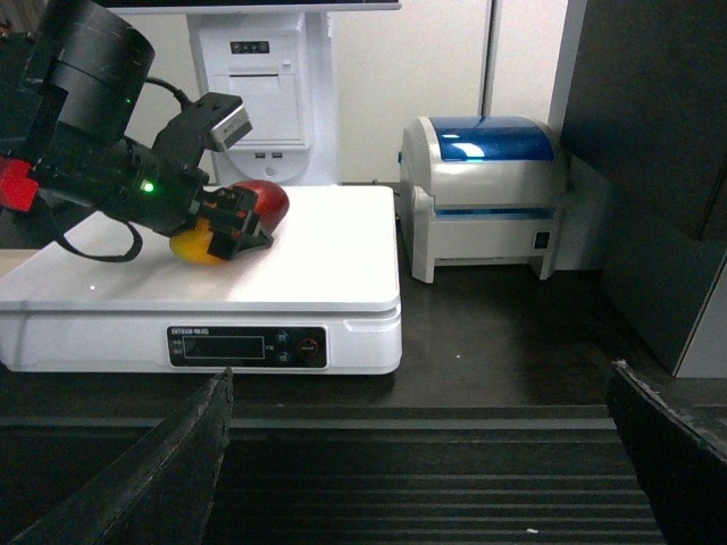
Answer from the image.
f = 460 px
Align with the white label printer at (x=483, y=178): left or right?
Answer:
right
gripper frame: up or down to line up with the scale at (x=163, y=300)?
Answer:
down
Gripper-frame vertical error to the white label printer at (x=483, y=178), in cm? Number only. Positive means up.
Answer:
-8.2
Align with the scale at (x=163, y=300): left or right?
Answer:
left
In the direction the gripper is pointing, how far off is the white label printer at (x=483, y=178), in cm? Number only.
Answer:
41.1
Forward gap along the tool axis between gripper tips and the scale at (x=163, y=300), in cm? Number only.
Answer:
23.0
